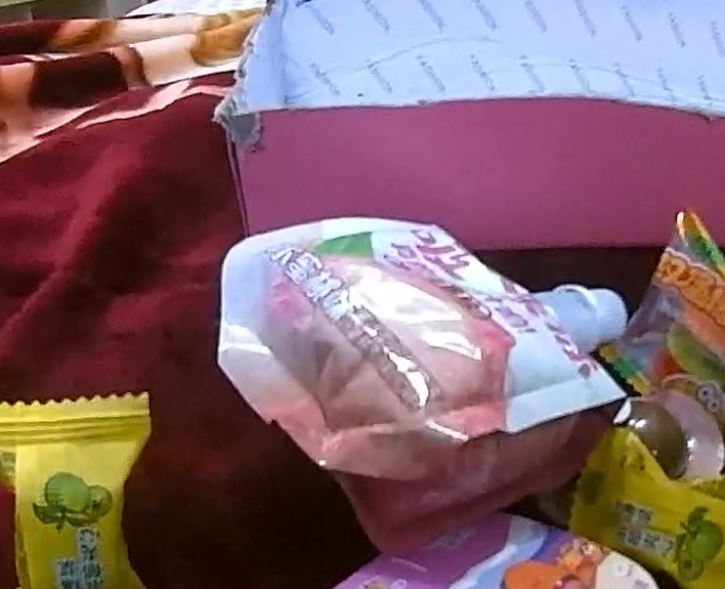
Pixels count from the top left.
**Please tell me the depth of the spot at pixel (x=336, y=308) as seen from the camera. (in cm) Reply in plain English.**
The spot at pixel (x=336, y=308) is at a depth of 11.2 cm.

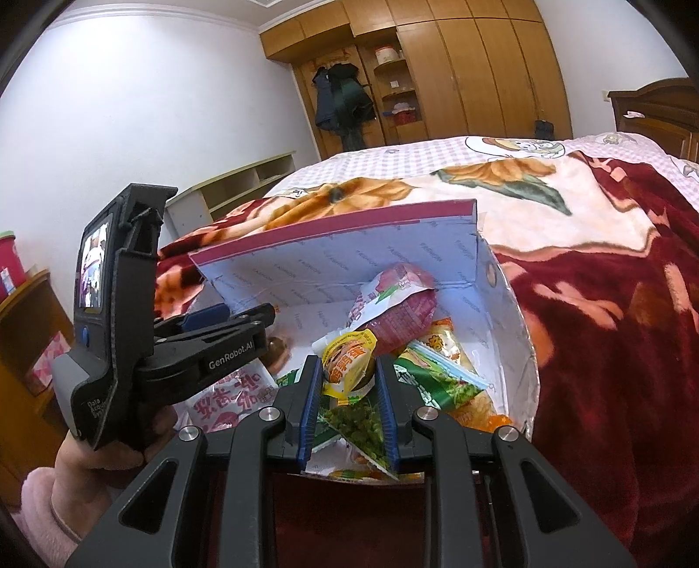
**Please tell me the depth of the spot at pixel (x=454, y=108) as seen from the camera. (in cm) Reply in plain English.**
The spot at pixel (x=454, y=108) is at a depth of 197.4 cm.

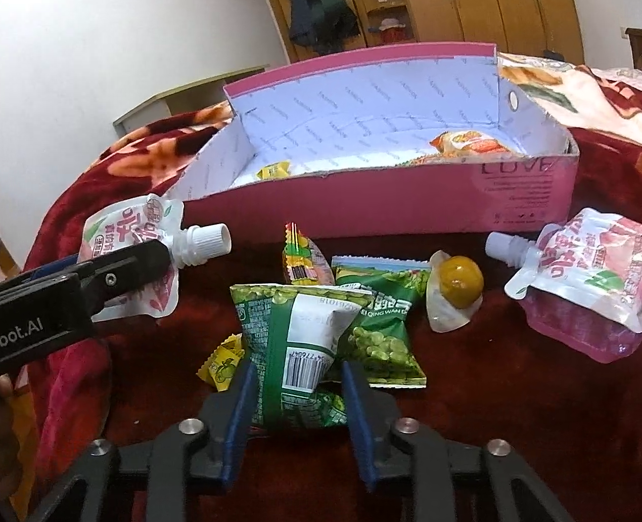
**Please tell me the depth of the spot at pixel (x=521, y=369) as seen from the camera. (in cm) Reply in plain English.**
The spot at pixel (x=521, y=369) is at a depth of 10.8 cm.

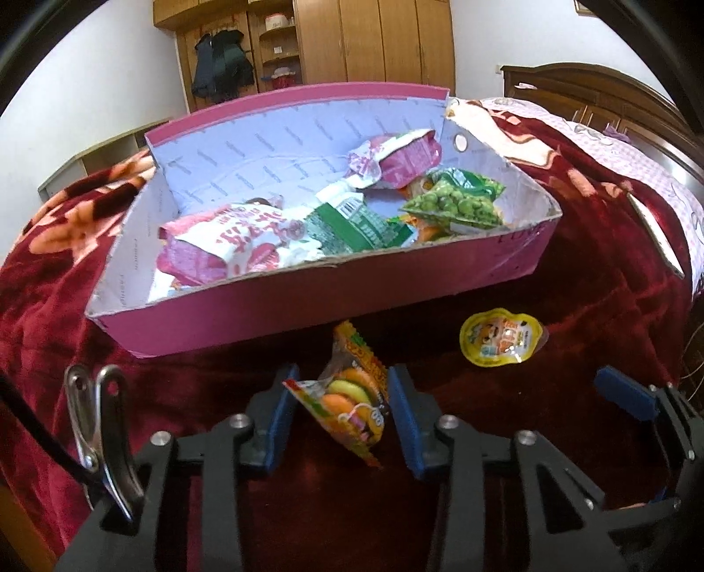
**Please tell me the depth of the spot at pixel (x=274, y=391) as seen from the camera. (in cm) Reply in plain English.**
The spot at pixel (x=274, y=391) is at a depth of 9.4 cm.

